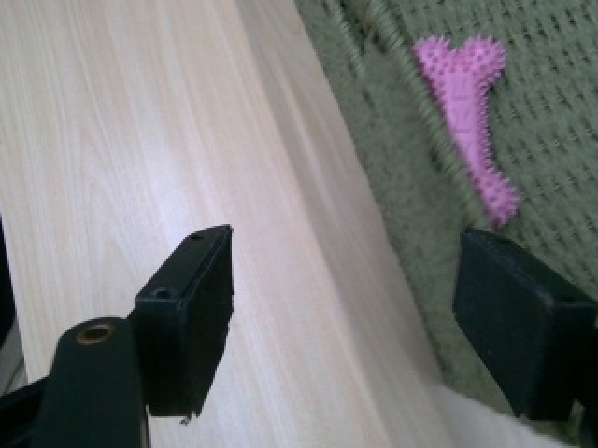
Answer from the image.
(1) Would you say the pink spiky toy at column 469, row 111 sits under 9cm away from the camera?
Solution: no
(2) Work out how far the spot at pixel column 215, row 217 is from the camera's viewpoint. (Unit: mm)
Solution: around 261mm
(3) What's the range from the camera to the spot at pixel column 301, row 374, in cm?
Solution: around 23.2cm
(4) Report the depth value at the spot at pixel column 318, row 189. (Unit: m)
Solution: around 0.258m
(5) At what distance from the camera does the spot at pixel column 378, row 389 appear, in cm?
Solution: around 22.7cm
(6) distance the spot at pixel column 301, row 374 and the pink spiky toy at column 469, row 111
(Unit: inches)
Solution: around 7.0in
